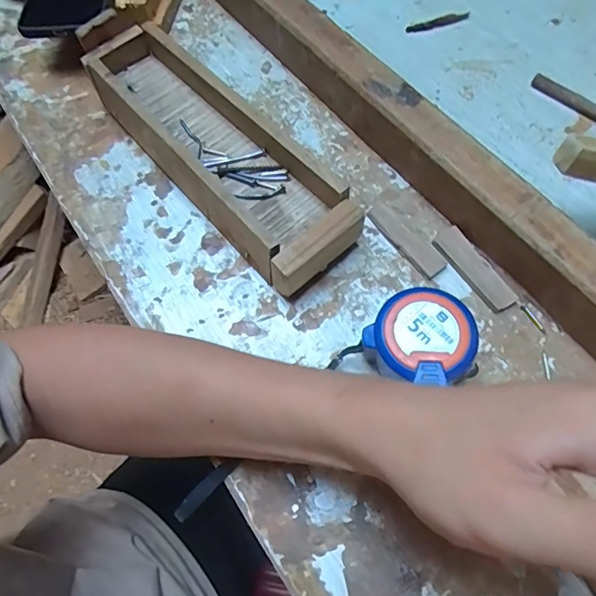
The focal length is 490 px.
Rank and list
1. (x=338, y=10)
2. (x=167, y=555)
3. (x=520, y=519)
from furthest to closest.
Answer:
1. (x=338, y=10)
2. (x=167, y=555)
3. (x=520, y=519)

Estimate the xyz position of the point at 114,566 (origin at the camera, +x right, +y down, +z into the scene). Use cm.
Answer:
(-15.2, 22.2, 40.8)

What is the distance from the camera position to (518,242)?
31.9 centimetres

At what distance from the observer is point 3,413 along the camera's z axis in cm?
26.2

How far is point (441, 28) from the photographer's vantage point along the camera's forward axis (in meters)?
0.473

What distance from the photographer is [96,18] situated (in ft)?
1.325

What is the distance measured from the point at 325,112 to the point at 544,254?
222 millimetres

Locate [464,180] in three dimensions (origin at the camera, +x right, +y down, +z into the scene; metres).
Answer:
(0.112, -0.079, 0.330)

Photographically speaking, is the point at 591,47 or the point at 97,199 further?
the point at 591,47

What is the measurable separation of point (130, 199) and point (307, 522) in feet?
0.898

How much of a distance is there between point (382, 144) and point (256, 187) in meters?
0.109

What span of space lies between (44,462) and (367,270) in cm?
106.6

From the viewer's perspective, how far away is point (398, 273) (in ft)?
1.155

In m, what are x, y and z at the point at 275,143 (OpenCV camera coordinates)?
(-0.017, -0.116, 0.366)

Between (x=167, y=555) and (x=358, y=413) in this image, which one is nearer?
(x=358, y=413)

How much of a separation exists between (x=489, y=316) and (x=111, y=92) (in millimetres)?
337

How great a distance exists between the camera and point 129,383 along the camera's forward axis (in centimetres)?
26.0

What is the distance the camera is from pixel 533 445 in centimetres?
16.3

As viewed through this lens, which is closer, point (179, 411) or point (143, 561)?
point (179, 411)

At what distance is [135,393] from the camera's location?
0.847 ft

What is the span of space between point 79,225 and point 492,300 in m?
0.312

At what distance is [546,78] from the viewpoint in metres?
0.425

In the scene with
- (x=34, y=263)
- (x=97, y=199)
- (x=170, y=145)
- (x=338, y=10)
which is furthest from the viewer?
(x=34, y=263)
